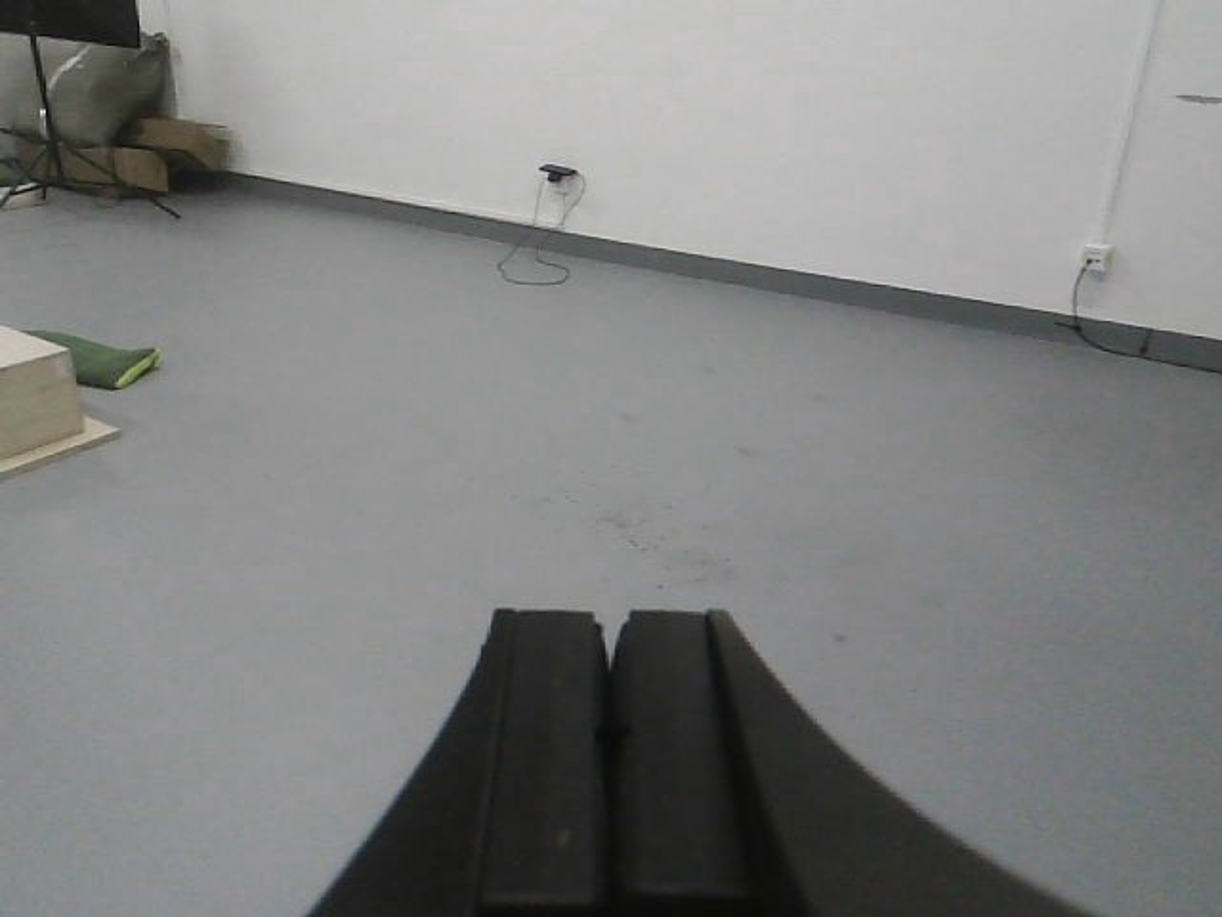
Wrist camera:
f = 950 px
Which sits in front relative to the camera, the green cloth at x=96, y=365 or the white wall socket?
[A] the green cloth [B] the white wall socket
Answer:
A
